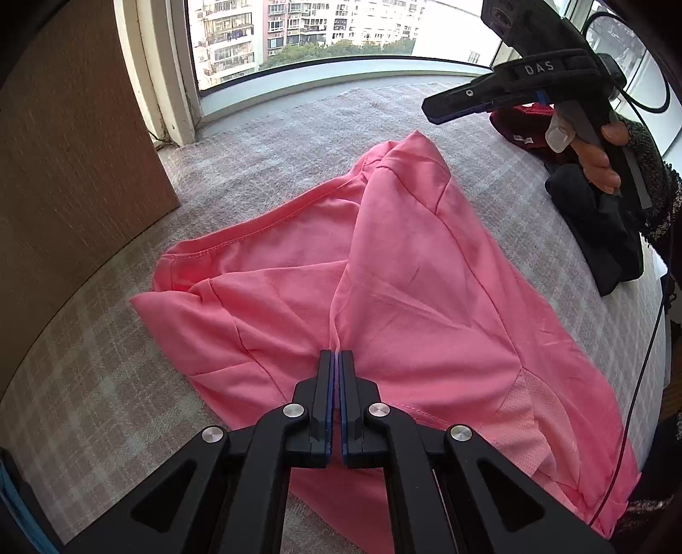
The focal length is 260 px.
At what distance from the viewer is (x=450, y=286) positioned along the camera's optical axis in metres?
0.145

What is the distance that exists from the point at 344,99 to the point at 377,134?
8.0 cm

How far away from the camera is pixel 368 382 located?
0.313 feet

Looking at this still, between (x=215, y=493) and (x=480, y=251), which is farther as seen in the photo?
(x=480, y=251)

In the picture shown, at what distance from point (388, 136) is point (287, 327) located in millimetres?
202

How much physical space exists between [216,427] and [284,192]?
6.00 inches

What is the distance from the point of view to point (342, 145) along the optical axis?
0.202m

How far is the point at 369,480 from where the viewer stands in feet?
0.342

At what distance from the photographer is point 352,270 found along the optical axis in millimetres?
142

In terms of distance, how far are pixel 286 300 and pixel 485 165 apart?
246mm

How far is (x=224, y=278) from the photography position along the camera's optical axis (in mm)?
132

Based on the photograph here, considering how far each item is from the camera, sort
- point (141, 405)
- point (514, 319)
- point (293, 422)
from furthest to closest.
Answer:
point (514, 319), point (141, 405), point (293, 422)

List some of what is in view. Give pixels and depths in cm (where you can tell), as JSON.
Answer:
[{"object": "black garment", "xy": [597, 230]}, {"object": "pink shirt", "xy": [409, 273], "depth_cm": 14.2}, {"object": "wooden panel", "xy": [73, 162]}, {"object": "plaid cloth", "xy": [107, 362]}]

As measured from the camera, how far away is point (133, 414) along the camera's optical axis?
0.334 feet

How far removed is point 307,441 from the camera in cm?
6.7

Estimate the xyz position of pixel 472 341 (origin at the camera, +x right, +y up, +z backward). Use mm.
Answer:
(77, -29, -133)

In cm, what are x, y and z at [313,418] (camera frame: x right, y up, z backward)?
(-0.7, -4.0, -7.5)

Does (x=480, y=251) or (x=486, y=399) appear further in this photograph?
(x=480, y=251)
